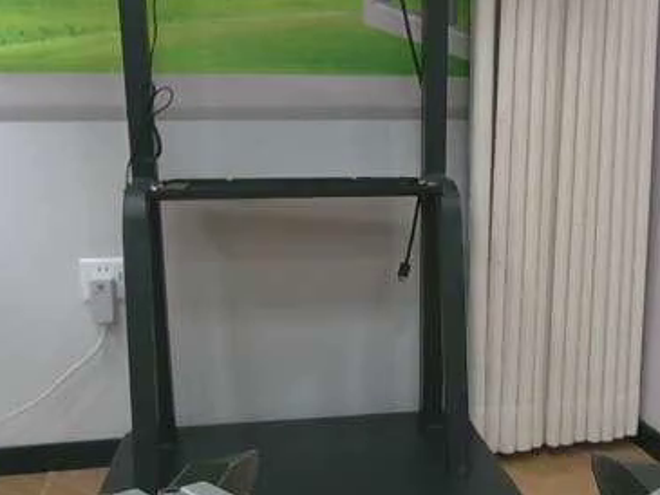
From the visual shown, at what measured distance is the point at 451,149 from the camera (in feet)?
4.687

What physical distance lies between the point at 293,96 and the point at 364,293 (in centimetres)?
41.8

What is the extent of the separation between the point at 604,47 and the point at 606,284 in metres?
0.455

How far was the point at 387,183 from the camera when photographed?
3.839 ft

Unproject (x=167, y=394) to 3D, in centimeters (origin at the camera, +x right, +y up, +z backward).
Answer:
(-30.3, -27.8, -133.0)

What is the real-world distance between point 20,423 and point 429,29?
1.091 m

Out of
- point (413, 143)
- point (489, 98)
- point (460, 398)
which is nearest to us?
point (460, 398)

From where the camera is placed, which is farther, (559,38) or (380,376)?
(380,376)

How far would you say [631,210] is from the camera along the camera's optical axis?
1.358m

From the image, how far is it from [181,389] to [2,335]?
350 mm

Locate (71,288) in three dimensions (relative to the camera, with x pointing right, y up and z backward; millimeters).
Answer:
(-493, -81, -1389)

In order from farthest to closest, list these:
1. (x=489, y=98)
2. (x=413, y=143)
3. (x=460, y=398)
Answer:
1. (x=413, y=143)
2. (x=489, y=98)
3. (x=460, y=398)

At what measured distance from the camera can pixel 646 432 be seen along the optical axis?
4.691 feet

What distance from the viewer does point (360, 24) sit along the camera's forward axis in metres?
1.374

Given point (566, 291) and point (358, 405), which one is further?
point (358, 405)

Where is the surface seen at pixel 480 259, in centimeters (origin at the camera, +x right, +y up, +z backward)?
(29.1, -2.4, -135.1)

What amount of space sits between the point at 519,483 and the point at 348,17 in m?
0.958

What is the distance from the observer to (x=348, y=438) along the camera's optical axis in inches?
53.43

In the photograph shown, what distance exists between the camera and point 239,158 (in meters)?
1.391

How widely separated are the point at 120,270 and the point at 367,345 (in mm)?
520

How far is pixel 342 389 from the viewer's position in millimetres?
1499

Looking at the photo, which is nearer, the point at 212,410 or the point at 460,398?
the point at 460,398

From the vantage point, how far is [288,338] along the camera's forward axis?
1.466 m
